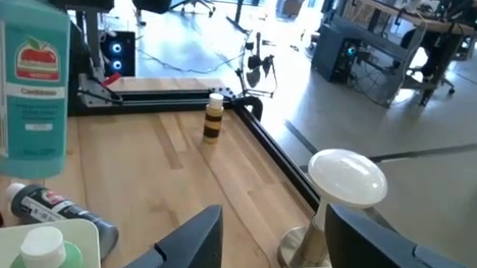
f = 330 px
Q1. Suppose a robot must pull the green paint bottle seen at (33, 24), not push it, so it lines up with the image centre. Which side of the green paint bottle seen at (33, 24) should the gripper hold, right or left?
A1. right

Q2. If the photo were read like a map with north at the top, which of the white cap seen at (42, 248) or the green paint bottle seen at (33, 24) would be further north?
A2. the green paint bottle

